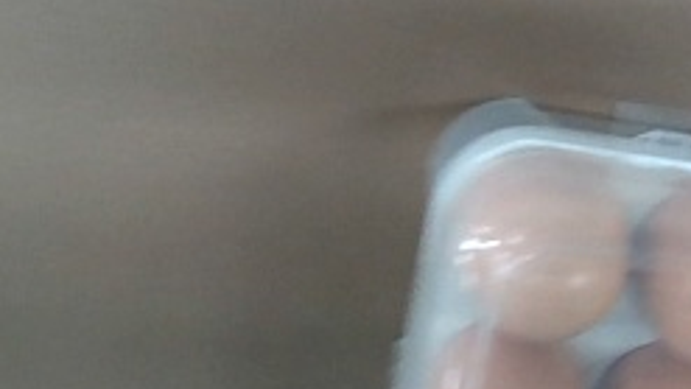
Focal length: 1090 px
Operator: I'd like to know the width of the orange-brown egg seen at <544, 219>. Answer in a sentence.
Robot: I'd say 4.0 cm.
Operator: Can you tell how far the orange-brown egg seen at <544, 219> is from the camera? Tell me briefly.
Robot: Roughly 25.1 cm.
